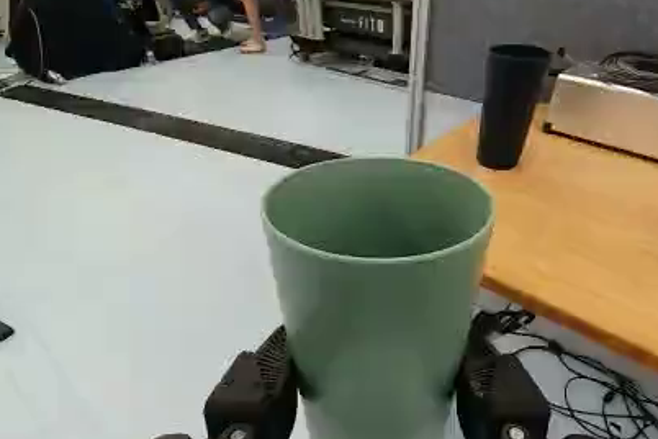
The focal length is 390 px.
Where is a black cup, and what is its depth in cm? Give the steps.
Position in the image: (509, 108)
Edges: (484, 102), (534, 110)
Apparent size = √((534 − 484)² + (110 − 102)²) = 51 px
Physical size ≈ 7.3 cm
Depth = focal length × physical size ÷ apparent size = 390 × 7.3 ÷ 51 = 55.8 cm
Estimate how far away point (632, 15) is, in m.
0.731
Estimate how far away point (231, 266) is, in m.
1.490
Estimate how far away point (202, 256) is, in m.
1.534
